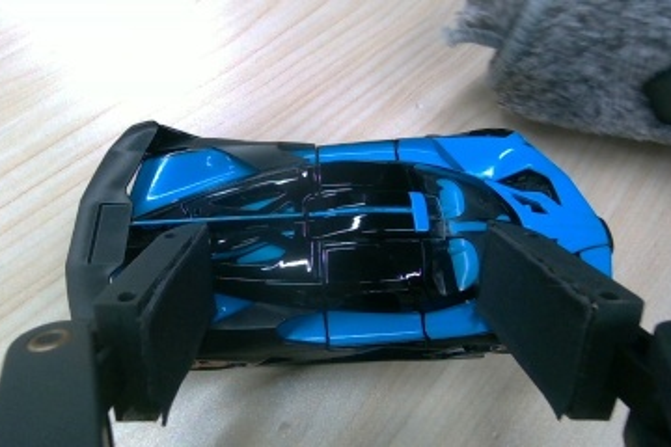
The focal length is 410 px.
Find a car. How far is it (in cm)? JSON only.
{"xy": [347, 222], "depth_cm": 9.7}
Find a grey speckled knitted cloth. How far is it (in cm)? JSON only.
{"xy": [582, 49], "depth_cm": 12.4}
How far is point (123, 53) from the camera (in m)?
0.184
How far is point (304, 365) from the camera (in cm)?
12.1
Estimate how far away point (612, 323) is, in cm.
6.4
